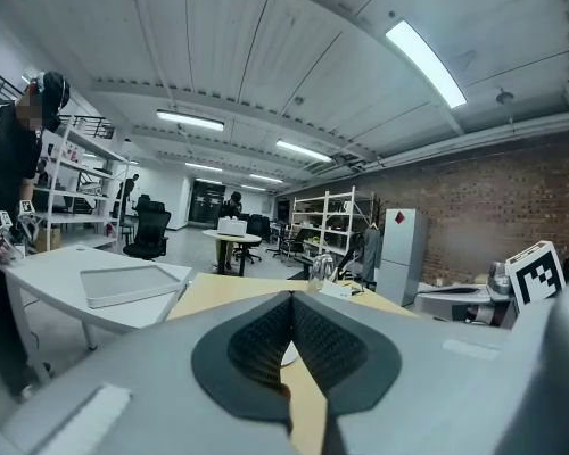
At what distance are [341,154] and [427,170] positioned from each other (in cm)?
194.3

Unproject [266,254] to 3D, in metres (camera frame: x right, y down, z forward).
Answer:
(-0.537, 0.821, 5.229)

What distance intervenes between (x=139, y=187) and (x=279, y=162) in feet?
14.630

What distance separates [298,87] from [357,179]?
9.446ft

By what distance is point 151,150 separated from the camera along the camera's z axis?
4.131m

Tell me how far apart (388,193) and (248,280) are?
341.9 centimetres

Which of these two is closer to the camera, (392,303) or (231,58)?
(392,303)

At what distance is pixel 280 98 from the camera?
2.110m

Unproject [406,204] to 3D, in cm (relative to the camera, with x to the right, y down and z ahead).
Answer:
(230.8, -40.2, 280.9)

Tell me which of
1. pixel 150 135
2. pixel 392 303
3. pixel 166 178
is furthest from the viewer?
pixel 166 178

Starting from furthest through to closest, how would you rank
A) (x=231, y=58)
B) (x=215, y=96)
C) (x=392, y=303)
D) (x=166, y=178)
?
(x=166, y=178), (x=215, y=96), (x=231, y=58), (x=392, y=303)

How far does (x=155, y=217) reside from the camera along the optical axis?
2271 mm

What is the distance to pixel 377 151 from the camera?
10.697ft

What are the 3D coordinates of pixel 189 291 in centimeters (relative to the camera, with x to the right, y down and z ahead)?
(-40.3, 28.0, 66.9)

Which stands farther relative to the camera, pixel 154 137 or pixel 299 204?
pixel 299 204

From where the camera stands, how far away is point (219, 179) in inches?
203.27

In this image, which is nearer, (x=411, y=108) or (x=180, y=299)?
(x=180, y=299)

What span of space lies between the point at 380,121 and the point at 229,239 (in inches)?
117.68

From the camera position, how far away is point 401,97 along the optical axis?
62.62 inches

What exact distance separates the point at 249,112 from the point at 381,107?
201.3 centimetres

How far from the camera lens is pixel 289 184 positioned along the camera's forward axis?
558.5 centimetres

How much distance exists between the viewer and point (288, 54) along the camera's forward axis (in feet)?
4.308

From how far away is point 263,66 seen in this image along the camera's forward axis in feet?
4.995
